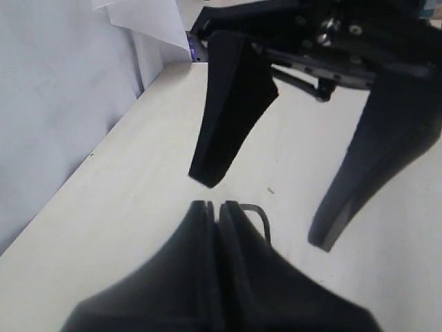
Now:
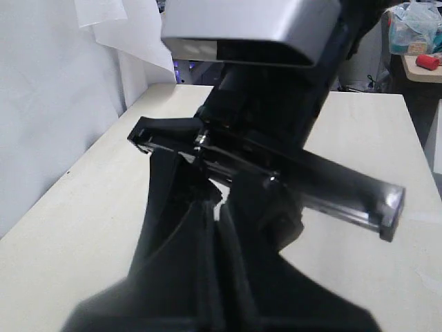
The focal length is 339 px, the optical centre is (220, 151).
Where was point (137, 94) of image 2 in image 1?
[153, 74]
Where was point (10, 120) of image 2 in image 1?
[33, 105]
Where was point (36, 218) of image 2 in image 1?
[64, 199]
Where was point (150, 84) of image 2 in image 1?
[166, 64]
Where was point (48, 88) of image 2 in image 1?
[67, 72]
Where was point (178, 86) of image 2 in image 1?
[194, 64]
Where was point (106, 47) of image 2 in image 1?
[121, 28]
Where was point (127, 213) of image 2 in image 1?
[150, 192]
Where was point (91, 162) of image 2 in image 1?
[113, 143]
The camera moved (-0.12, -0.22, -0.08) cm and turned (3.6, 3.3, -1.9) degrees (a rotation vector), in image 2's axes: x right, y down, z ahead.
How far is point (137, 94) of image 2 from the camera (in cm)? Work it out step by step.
In image 1: (153, 74)
Lens distortion: small
With the camera's turn undone = (153, 74) rotated by (-3.6, -3.3, 1.9) degrees = (136, 93)
Shift in x = 136 − 137 = -1 px, too small to triangulate
Estimated depth ≈ 98.1 cm
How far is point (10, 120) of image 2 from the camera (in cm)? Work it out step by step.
In image 1: (33, 105)
Lens distortion: small
With the camera's turn undone = (33, 105) rotated by (-3.6, -3.3, 1.9) degrees = (9, 119)
Shift in x = 9 − 10 = -1 px, too small to triangulate
Estimated depth ≈ 56.9 cm
